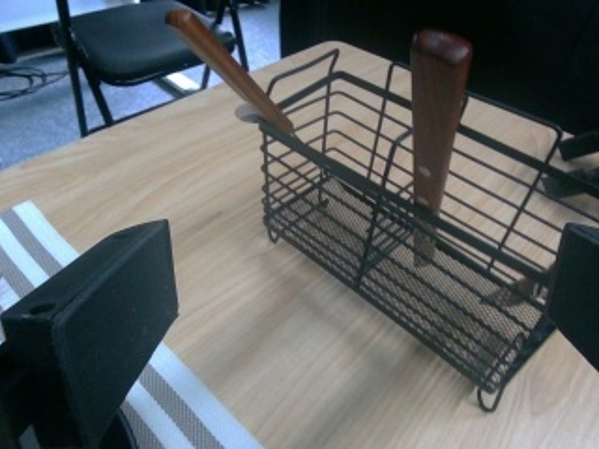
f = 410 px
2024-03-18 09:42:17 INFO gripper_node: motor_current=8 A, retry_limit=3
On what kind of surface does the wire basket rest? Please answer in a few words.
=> A light wooden tabletop
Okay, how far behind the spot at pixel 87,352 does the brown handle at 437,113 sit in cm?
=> 6.5
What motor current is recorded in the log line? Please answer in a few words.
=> 8 A
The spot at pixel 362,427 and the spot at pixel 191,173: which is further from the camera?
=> spot at pixel 191,173
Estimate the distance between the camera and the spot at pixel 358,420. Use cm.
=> 24.5
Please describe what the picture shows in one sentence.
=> A black wire basket holding utensils with brown wooden handles stands on a wooden table, with parts of a black gripper at the edges of the view and a dark chair in the background.
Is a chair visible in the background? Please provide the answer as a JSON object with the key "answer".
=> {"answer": "yes"}
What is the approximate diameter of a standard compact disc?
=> A standard compact disc is approximately 12 centimetres in diameter.
